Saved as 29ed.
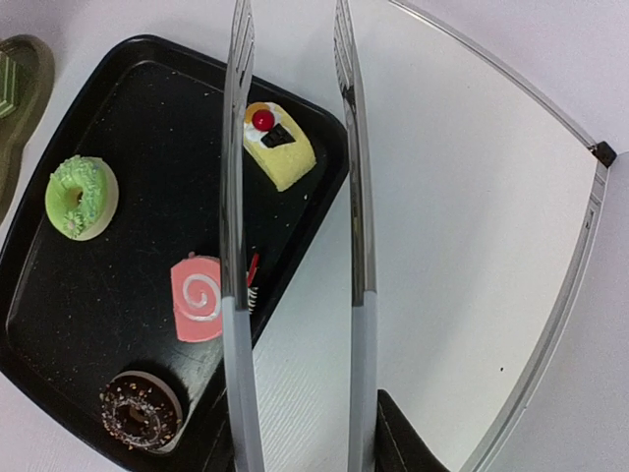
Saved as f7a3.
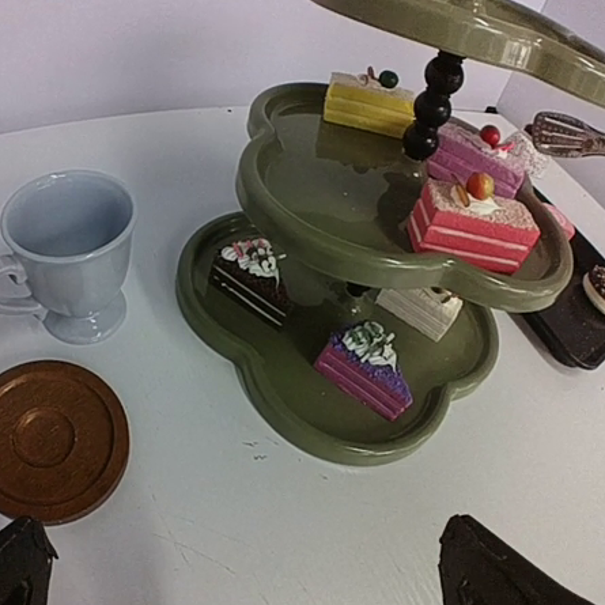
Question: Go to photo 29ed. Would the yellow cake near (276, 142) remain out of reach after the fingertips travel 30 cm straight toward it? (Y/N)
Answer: N

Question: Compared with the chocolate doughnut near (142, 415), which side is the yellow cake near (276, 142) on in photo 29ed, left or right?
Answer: right

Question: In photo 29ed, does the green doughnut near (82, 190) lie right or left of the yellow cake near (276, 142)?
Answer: left

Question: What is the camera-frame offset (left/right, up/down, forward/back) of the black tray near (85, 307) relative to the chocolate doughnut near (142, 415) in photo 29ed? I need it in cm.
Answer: 6.4 to the left, 7.7 up, 3.0 forward

